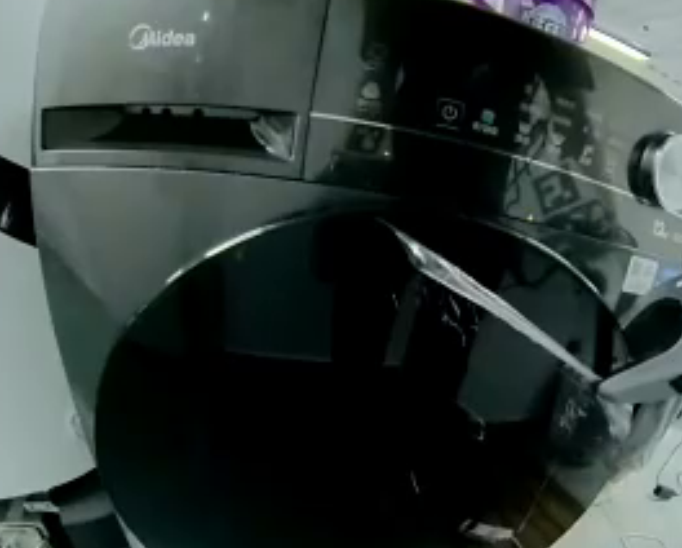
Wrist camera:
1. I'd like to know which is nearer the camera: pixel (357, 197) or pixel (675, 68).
Pixel (357, 197)
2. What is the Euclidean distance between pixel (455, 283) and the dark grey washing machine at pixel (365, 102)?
12.7cm
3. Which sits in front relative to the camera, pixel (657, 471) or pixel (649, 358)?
Pixel (649, 358)
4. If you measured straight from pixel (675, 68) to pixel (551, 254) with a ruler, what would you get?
502.7cm
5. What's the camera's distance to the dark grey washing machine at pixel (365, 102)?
24.6cm
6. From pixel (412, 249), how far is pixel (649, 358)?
19.5cm
